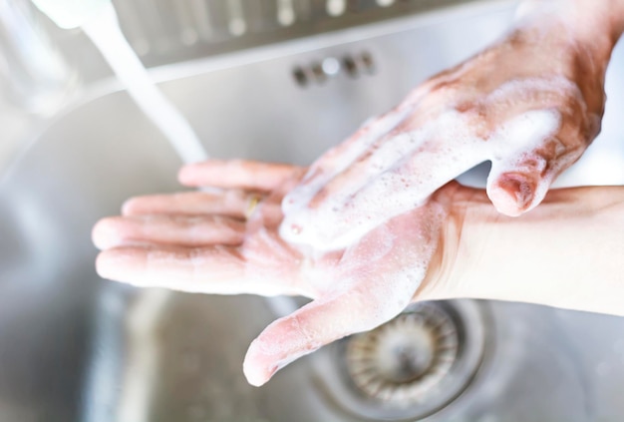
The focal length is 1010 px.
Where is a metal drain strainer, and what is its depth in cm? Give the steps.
Pixel: (404, 355)
Edge pixels: (353, 381), (456, 328)
Size in pixels = √((456 - 353)² + (381 - 328)²) = 116 px
Actual size ≈ 7.5 cm
Depth = focal length × actual size / size in pixels = 1010 × 7.5 / 116 = 65.3 cm
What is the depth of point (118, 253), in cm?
54.3
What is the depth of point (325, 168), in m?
0.579
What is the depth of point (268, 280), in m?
0.543
